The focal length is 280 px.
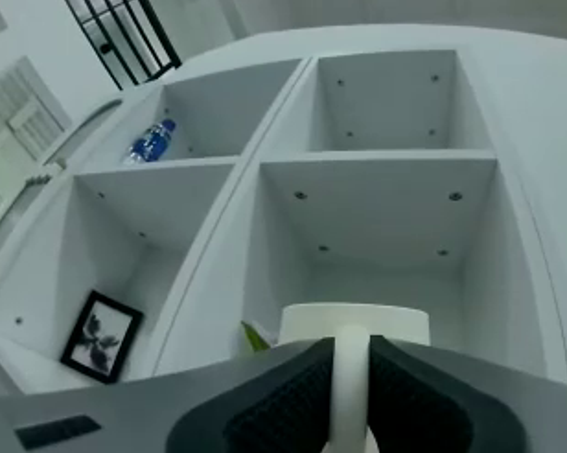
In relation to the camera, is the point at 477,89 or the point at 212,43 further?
the point at 212,43

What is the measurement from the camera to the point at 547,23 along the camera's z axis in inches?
82.22

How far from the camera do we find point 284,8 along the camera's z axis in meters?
3.46

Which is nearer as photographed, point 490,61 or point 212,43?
point 490,61

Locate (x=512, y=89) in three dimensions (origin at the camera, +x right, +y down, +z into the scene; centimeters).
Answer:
(63.5, -39.0, 55.7)

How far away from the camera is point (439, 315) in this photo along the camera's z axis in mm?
354

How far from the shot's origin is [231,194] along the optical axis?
302 mm

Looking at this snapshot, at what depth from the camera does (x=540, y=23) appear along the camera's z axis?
214.3 cm

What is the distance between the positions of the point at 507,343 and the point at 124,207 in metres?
0.61

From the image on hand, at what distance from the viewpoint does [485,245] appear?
25.1 centimetres

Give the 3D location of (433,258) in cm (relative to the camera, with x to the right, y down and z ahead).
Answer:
(22.0, 5.2, 37.4)

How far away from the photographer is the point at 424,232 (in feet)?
1.08

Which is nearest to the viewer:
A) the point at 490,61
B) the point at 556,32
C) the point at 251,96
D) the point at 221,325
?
the point at 221,325

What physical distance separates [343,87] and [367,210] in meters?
0.31

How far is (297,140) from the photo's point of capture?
407 mm

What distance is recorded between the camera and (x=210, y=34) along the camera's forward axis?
3410mm

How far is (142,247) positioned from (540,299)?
71.1 centimetres

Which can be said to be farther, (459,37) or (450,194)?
(459,37)

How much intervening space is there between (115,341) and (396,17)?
14.408 feet

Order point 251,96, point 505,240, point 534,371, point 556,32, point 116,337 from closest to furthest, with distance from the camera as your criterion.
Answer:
point 534,371 < point 505,240 < point 116,337 < point 251,96 < point 556,32

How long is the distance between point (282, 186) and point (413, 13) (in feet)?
13.71

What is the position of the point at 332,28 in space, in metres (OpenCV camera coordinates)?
(0.255, -1.246, 1.487)

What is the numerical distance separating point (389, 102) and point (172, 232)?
0.50m
